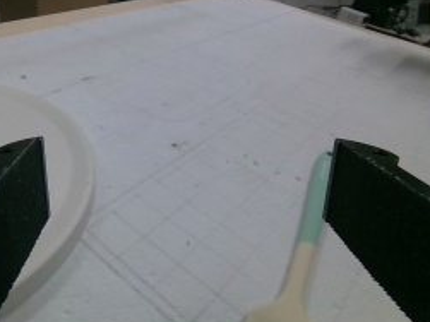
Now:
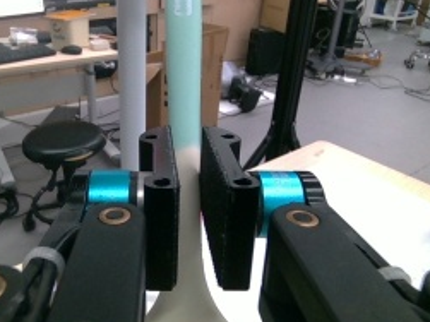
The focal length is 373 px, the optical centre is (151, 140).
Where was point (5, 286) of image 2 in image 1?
on the gripper
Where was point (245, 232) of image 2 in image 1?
on the gripper
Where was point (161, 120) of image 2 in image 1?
[39, 13]
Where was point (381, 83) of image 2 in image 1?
[266, 1]
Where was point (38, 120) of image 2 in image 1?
out of view
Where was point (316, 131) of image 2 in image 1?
hidden
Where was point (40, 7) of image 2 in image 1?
out of view
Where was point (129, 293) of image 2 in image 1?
on the gripper
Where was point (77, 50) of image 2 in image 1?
out of view
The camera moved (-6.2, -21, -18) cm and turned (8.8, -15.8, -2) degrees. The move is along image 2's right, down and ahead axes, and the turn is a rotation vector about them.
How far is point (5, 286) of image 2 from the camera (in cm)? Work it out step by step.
Match in image 1: it moves with the camera, so can't triangulate
Estimated depth ≈ 5.6 cm
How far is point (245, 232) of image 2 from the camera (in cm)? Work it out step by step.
Match in image 1: it moves with the camera, so can't triangulate
Estimated depth ≈ 7.8 cm
